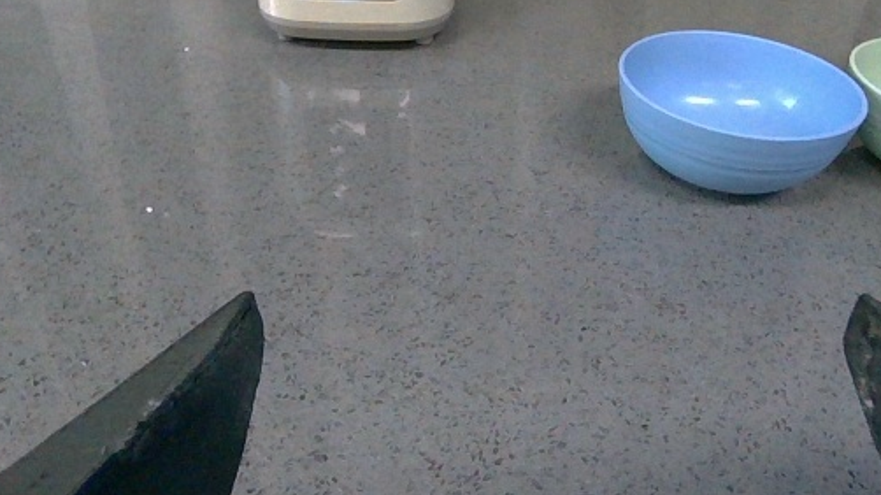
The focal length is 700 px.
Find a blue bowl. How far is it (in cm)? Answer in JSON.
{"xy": [741, 113], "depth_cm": 44.0}
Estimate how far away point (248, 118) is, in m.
0.45
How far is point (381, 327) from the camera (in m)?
0.30
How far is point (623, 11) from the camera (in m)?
0.64
